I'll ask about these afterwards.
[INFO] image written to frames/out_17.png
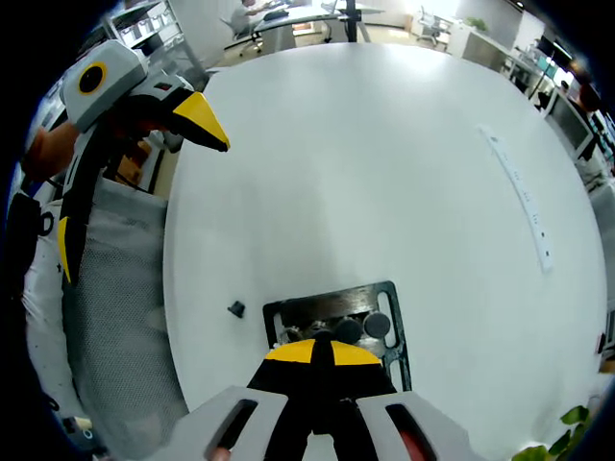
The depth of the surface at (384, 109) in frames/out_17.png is 27.5 centimeters.
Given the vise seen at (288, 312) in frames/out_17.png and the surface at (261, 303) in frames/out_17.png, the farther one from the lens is the surface at (261, 303) in frames/out_17.png.
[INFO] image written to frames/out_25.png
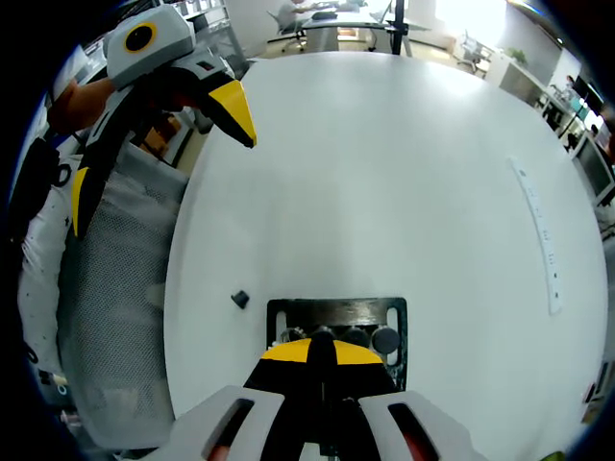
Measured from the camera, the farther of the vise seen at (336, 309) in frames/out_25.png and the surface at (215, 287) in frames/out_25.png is the surface at (215, 287) in frames/out_25.png.
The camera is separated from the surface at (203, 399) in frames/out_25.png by 16.8 centimeters.
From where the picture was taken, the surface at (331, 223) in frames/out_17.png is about 22.7 centimeters away.
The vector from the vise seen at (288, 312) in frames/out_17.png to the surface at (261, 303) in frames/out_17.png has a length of 6.0 centimeters.
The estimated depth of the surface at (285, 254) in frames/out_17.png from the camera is 22.1 centimeters.
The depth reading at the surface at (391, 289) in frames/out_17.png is 19.6 centimeters.
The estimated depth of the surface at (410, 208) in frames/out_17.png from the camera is 22.3 centimeters.
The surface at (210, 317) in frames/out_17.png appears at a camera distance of 20.9 centimeters.
